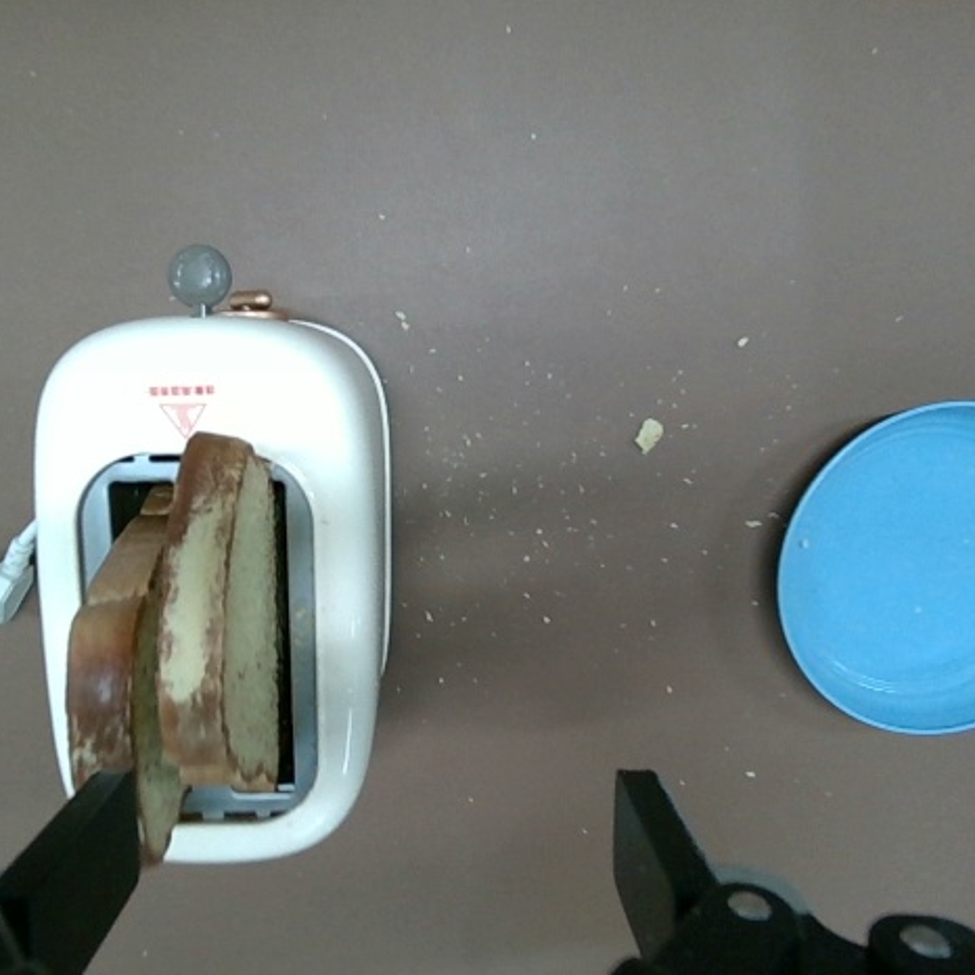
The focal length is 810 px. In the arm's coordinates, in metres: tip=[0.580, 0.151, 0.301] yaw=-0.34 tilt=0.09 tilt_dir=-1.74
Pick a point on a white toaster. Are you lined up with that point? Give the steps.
White toaster: at (346, 473)
Spot straight below the gripper: (403, 493)
Gap right in the picture ≈ -0.019 m
Gap up in the picture ≈ 0.039 m
Picture right, in the arm's axes = (cos(yaw), sin(yaw)) = (cos(-0.34), sin(-0.34)) = (0.943, -0.333)
Picture up, in the arm's axes = (-sin(yaw), cos(yaw)) = (0.333, 0.943)
Move = gap right × picture right + gap up × picture up = -0.019 × (0.943, -0.333) + 0.039 × (0.333, 0.943) = (-0.005, 0.043) m
Goal = tip + move = (0.580, 0.151) + (-0.005, 0.043) = (0.575, 0.194) m
Distance to move = √((-0.005)² + 0.043²) = 0.043 m
Lined up (within 0.02 m)? 0.043 ≥ 0.02, so no
